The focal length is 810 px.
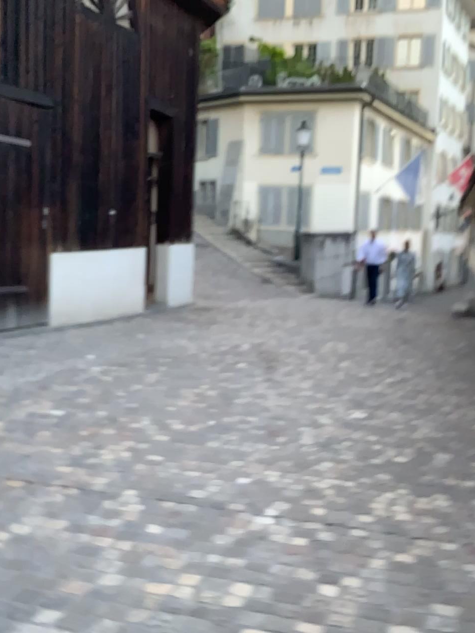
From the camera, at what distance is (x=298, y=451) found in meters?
4.55

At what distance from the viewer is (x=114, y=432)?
4.83 meters

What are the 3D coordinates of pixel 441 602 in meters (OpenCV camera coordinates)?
(0.70, 0.99, 2.82)

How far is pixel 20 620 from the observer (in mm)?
2605

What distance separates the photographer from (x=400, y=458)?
4.46 m

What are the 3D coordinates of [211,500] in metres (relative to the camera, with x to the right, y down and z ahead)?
(-0.12, 0.85, 3.75)

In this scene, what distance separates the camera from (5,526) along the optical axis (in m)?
3.35

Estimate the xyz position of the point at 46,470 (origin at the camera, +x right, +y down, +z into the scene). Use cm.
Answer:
(-96, 78, 408)

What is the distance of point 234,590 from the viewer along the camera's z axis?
2.86 metres

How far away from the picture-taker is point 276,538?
332 centimetres

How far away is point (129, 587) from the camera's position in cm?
287

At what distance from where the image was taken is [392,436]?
4.91 meters
